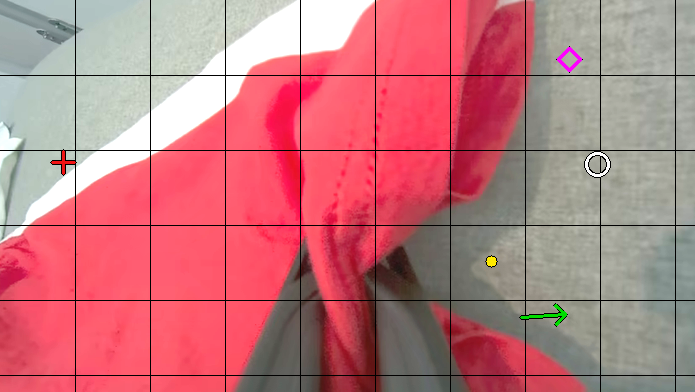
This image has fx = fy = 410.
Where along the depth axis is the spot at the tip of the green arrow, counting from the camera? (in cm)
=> 8.8
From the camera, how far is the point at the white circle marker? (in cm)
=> 9.0
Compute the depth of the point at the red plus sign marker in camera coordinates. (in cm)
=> 28.4
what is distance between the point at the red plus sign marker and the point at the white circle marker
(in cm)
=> 32.2
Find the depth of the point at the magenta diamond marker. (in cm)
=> 9.7
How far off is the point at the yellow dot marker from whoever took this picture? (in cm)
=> 9.9
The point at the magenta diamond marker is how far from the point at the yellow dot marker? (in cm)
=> 5.1
